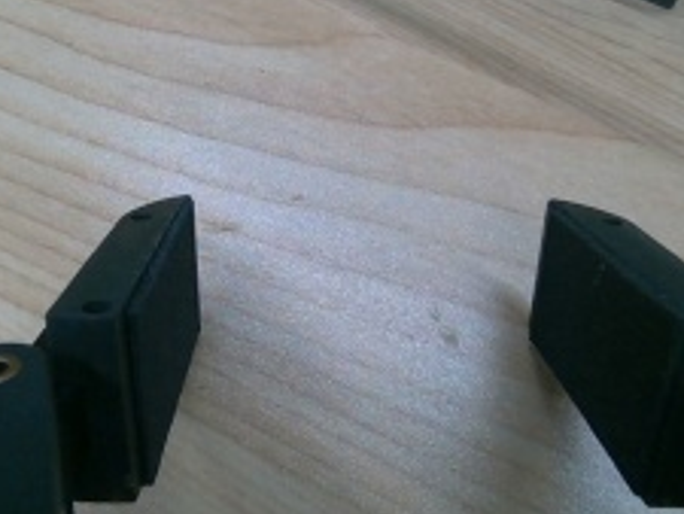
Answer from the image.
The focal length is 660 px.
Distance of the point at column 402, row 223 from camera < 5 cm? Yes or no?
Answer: No.
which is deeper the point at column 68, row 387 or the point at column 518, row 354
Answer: The point at column 518, row 354.
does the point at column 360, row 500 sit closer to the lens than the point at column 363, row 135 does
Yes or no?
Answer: Yes.
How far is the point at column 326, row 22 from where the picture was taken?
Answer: About 13.8 cm.
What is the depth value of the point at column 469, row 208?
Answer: About 11.9 cm.
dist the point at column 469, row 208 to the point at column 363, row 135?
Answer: About 2.4 cm.
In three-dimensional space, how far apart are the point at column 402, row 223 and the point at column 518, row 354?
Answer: About 2.9 cm.
